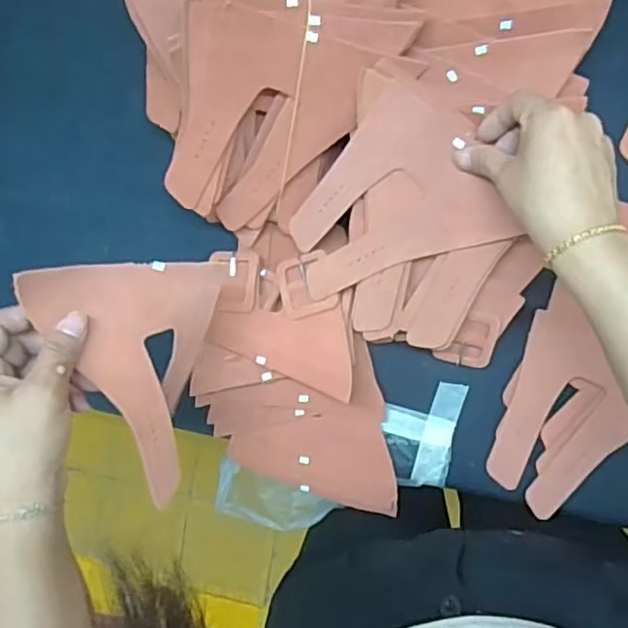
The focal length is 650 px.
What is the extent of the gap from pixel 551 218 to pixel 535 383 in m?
0.192

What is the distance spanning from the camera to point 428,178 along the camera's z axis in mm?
477

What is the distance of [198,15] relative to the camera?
41.7 centimetres

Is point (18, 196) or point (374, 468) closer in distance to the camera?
point (374, 468)

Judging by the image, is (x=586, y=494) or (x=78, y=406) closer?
(x=78, y=406)

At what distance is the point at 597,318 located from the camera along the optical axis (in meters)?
0.370

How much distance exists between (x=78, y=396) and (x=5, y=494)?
8.0 centimetres

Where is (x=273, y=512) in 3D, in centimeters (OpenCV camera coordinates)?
(-4.4, 21.6, 70.6)

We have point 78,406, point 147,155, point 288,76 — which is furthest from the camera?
point 147,155

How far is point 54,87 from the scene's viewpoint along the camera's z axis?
1.968 ft

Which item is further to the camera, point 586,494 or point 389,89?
point 586,494

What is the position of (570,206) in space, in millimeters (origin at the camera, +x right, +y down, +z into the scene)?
(149, -62, 377)

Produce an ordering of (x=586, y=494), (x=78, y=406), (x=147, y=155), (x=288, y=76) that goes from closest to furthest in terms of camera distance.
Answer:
(x=78, y=406)
(x=288, y=76)
(x=586, y=494)
(x=147, y=155)

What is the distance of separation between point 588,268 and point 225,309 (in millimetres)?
294

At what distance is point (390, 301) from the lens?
0.511 m

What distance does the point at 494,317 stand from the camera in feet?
1.644

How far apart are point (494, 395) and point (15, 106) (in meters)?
0.507

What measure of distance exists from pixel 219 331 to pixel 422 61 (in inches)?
10.50

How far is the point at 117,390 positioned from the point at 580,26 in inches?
16.04

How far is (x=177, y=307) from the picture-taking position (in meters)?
0.453

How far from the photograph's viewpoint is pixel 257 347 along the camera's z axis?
54.0 centimetres

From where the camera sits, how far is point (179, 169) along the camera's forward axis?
19.24 inches

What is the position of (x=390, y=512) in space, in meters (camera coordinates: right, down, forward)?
(0.067, 0.175, 0.573)
